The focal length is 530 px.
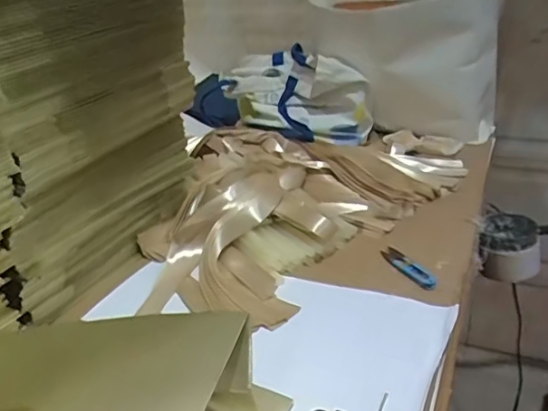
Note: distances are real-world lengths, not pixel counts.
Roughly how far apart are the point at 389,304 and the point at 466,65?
61.1 cm

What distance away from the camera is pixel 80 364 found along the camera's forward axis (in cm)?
40.5

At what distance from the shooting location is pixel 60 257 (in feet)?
1.997

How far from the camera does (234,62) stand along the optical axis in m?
1.094

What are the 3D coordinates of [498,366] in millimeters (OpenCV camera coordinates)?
(624, 447, 1464)

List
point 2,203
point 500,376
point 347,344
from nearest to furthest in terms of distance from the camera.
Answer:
point 2,203
point 347,344
point 500,376

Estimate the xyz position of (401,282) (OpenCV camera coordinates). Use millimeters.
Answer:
(160, 97, 661)

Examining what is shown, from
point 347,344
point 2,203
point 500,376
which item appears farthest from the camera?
point 500,376

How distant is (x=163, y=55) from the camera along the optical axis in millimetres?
676

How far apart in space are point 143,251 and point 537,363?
124.2 centimetres

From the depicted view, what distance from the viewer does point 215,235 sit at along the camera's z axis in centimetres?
67.7

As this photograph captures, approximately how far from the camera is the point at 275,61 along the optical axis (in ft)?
3.538

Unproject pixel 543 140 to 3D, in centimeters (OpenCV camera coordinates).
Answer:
(66.1, -15.9, 129.1)

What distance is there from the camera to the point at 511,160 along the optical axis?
1264mm

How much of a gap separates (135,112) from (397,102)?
0.541m

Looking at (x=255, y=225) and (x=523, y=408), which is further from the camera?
(x=523, y=408)

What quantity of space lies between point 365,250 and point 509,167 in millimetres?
705

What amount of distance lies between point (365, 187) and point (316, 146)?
0.533 ft

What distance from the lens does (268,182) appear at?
0.777 meters

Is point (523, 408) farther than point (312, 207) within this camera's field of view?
Yes

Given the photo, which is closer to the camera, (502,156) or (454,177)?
(454,177)

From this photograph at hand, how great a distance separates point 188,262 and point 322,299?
7.12 inches

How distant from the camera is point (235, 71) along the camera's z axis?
1.082m
